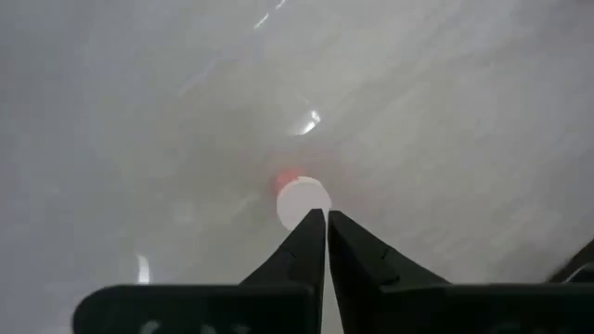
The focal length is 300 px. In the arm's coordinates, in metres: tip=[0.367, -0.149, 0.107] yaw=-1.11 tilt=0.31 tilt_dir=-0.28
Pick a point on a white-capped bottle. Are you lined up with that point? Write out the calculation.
White-capped bottle: pixel (302, 200)
Spot straight below the gripper: (302, 197)
Error right in the image ≈ -0.001 m
Error up in the image ≈ -0.002 m
Image right, in the arm's axes = (cos(yaw), sin(yaw)) = (cos(-1.11), sin(-1.11)) = (0.445, -0.896)
Image up, in the arm's axes = (-sin(yaw), cos(yaw)) = (0.896, 0.445)
Move = error right · image right + error up · image up = -0.001 · (0.445, -0.896) + (-0.002) · (0.896, 0.445) = (-0.002, 0.000) m
Target = tip + move = (0.367, -0.149) + (-0.002, 0.000) = (0.365, -0.149) m
Distance to move = √((-0.002)² + 0.000²) = 0.002 m
Lined up (within 0.02 m)? 0.002 < 0.02, so yes
